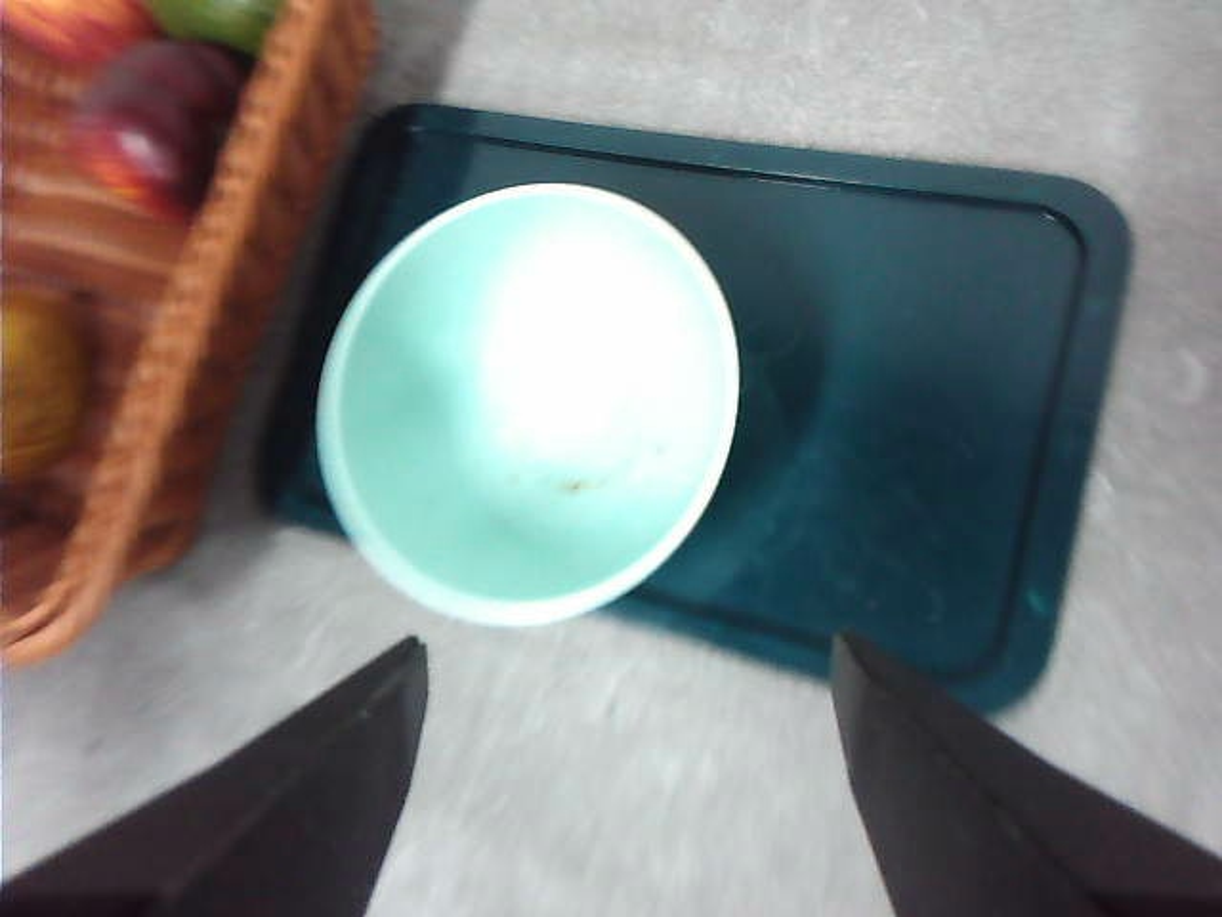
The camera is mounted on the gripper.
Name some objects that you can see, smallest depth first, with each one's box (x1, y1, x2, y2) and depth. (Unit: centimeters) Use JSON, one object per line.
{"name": "dark green tray", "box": [263, 107, 1128, 709], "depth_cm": 26.2}
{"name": "brown wicker basket", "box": [0, 0, 376, 663], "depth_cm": 26.5}
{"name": "red apple", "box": [73, 40, 246, 218], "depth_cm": 27.8}
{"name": "light green bowl", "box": [317, 185, 739, 625], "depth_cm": 29.1}
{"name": "yellow fruit", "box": [0, 290, 88, 481], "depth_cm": 29.9}

